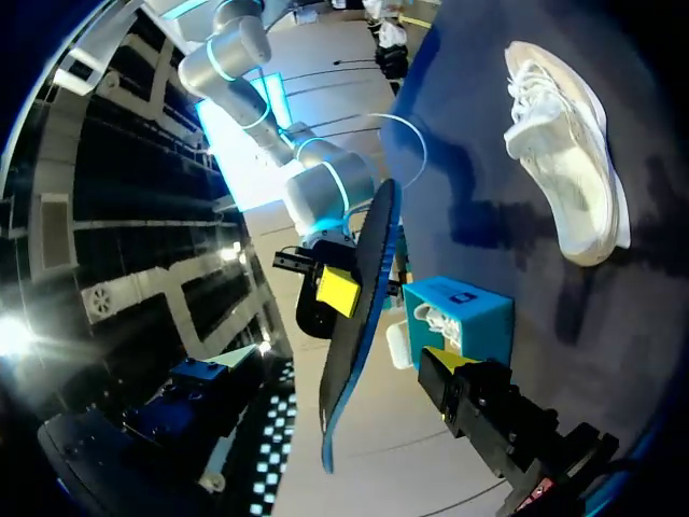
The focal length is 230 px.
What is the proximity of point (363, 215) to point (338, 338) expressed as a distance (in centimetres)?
217.3

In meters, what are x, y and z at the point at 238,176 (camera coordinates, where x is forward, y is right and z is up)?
(1.586, -0.824, 0.701)

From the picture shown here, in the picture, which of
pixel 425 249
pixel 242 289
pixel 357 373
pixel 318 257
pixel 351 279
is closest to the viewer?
pixel 357 373

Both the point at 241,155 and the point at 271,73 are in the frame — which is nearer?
the point at 271,73

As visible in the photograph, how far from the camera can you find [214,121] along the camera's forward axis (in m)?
1.201

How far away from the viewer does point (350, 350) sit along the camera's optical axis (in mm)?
117

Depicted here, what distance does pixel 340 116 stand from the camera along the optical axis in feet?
6.264

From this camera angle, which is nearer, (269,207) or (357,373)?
(357,373)

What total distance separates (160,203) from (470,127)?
5.447 m

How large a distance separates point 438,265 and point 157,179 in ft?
18.209

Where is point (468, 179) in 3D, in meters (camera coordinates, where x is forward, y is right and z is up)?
(0.433, 0.287, 0.192)

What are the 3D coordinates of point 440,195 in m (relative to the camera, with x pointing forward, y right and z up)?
(0.584, 0.281, 0.195)

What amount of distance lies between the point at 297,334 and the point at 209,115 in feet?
8.270

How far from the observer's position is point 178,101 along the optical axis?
3702 millimetres

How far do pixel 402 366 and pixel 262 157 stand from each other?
2109mm

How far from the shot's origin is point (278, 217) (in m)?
2.166

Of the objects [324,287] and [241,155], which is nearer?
[324,287]

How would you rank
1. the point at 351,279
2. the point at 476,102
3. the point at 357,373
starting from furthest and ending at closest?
the point at 476,102 > the point at 351,279 > the point at 357,373

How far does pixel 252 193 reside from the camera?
1725mm

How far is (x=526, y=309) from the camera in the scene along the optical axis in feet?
1.048

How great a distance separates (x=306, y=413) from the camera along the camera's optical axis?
2047mm

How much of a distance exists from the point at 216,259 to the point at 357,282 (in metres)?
6.173

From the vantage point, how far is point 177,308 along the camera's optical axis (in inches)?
150.54
